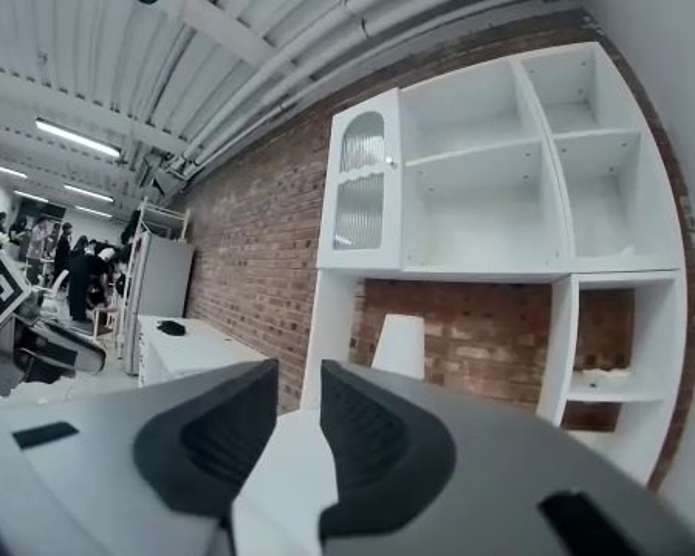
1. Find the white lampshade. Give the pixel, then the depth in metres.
(403, 349), 0.67 m
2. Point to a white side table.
(208, 352)
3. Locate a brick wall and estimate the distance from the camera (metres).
(263, 239), 1.60 m
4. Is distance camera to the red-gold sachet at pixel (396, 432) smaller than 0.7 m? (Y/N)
I can't find the red-gold sachet in this picture.
